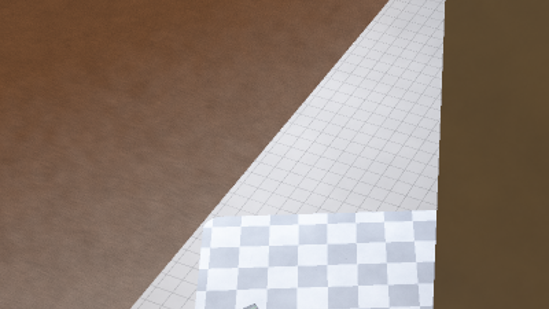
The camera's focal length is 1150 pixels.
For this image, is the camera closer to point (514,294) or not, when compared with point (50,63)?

Yes

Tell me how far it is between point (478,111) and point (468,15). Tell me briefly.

About 6.6 cm.

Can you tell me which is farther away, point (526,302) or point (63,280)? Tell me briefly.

Point (63,280), by depth.

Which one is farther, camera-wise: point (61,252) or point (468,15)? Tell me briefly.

Point (61,252) is the more distant one.

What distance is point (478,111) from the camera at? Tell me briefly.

Maybe 67.6 cm.

